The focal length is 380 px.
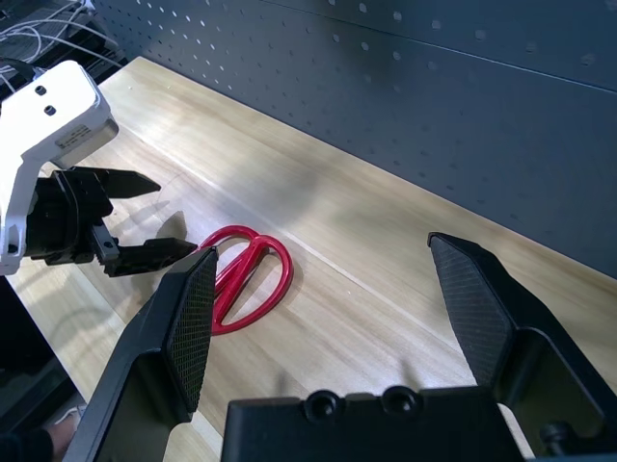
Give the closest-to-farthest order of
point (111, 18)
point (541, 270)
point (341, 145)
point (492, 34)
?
point (492, 34) → point (541, 270) → point (341, 145) → point (111, 18)

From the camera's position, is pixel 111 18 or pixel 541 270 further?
pixel 111 18

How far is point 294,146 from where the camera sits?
0.34m

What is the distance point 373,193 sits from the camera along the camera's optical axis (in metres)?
0.29

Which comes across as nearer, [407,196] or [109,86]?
[407,196]

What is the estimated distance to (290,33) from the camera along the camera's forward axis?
10.10 inches

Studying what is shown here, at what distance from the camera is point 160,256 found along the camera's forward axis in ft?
0.89

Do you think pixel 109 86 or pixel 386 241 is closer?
pixel 386 241

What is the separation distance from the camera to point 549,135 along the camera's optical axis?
184 millimetres

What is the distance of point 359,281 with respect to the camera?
248 mm

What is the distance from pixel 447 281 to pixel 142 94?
428 millimetres

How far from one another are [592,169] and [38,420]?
0.92 metres

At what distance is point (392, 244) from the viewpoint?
0.26 meters

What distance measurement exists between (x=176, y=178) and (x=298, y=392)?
216mm

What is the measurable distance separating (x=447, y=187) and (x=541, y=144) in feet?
0.25

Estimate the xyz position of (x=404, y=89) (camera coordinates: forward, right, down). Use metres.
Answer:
(0.226, 0.060, -0.084)

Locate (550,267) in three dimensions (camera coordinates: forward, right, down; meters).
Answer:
(0.233, 0.153, 0.024)

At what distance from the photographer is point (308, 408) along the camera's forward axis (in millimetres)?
61

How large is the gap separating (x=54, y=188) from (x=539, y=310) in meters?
0.26

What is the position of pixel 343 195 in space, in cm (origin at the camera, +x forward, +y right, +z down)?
(29.4, 3.1, -2.6)

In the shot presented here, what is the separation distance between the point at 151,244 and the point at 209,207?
0.197ft

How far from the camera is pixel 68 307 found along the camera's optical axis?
275 mm

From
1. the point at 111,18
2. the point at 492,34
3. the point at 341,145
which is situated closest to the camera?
the point at 492,34
